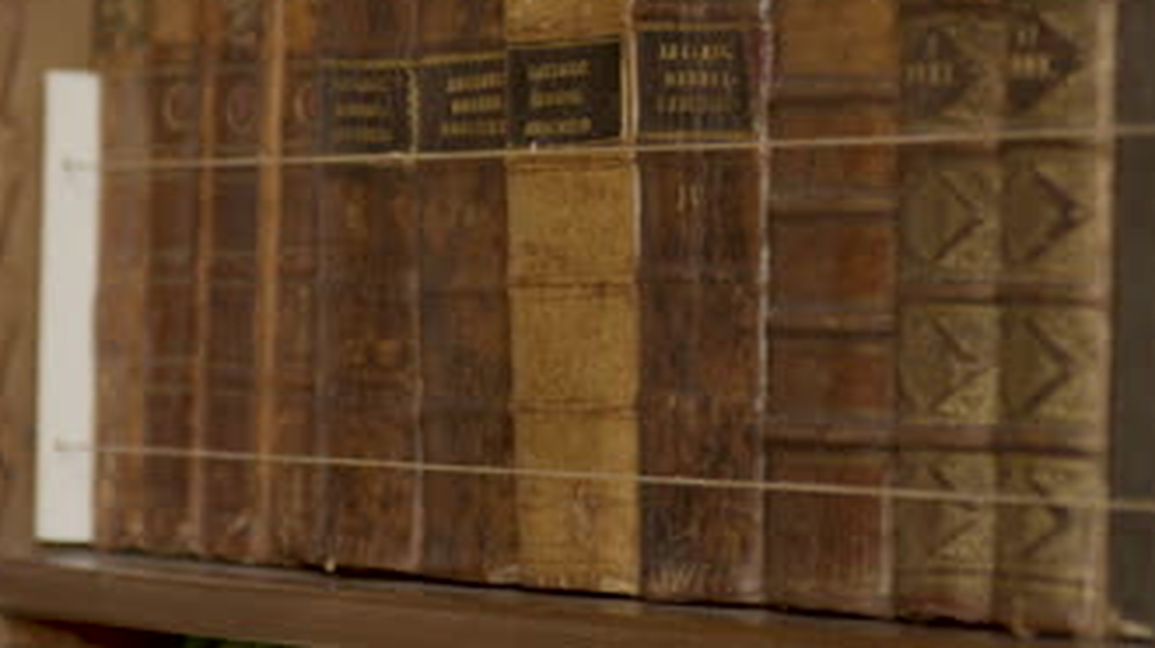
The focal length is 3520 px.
1. Width across the white paper card, please. In meters, please. Leave out the unit.
0.016
2. Width across the dark brown spine label at pixel (694,78), please. In meters, please. Leave out the unit.
0.035
3. I'd like the real length of the white paper card, please. In meters, please. Leave out the unit.
0.145
4. Seen from the camera, which is farther off, the dark brown spine label at pixel (694,78) or the white paper card?
white paper card
